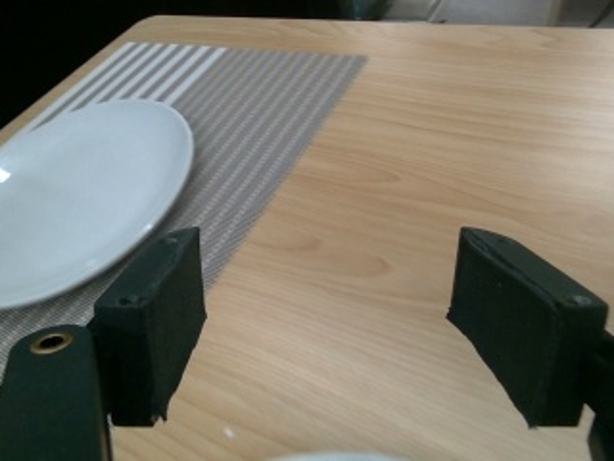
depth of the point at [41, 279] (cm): 25.9
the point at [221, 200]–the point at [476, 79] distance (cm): 20.3
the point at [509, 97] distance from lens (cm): 28.6
